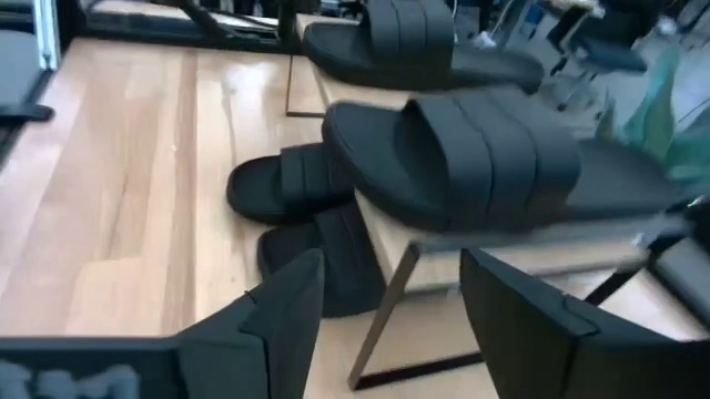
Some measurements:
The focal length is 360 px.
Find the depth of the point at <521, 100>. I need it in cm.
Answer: Maybe 23.1 cm.
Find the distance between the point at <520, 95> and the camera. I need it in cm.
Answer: I'd say 23.6 cm.
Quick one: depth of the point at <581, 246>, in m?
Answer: Around 0.243 m.
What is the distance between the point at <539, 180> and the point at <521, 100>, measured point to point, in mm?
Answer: My estimate is 64 mm.
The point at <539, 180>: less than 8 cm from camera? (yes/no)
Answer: no
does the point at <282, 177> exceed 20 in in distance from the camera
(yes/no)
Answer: no
